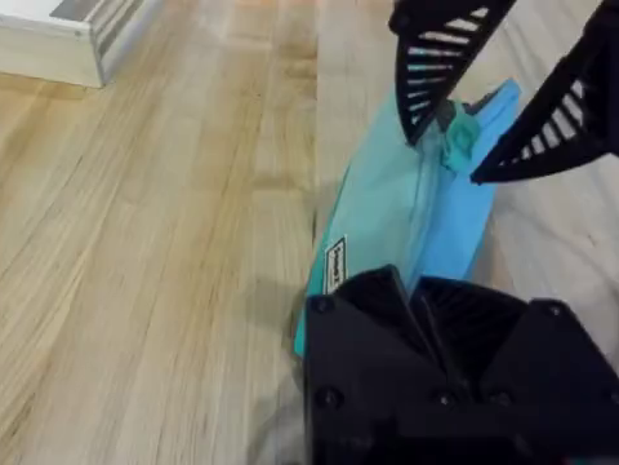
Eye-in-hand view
### Give me the depth of the surface at (490, 264).
a: 32.8 cm b: 69.2 cm
a

### What's the straight distance from the white wooden box at (43, 31) over to the bag at (386, 212)?
a: 6.8 cm b: 30.6 cm c: 64.6 cm d: 14.5 cm
b

### camera-to-surface at (79, 52) minus camera-to-bag at (386, 212)?
a: 6.1 cm b: 2.9 cm c: 13.0 cm d: 27.7 cm
c

### Is the surface at (209, 87) at less than 63 cm from the camera?
a: No b: Yes
b

### how far away is the surface at (379, 136) from the surface at (491, 70)
a: 28.6 cm b: 50.8 cm
a

### Depth estimate for the surface at (271, 39), please.
a: 93.1 cm b: 47.9 cm
b

### At what distance from the camera does the surface at (491, 70) appear?
a: 105.7 cm b: 23.7 cm c: 50.0 cm
c

### Measure the surface at (490, 264) to the surface at (209, 87), straight line.
a: 27.4 cm b: 9.7 cm c: 46.1 cm d: 16.3 cm
a

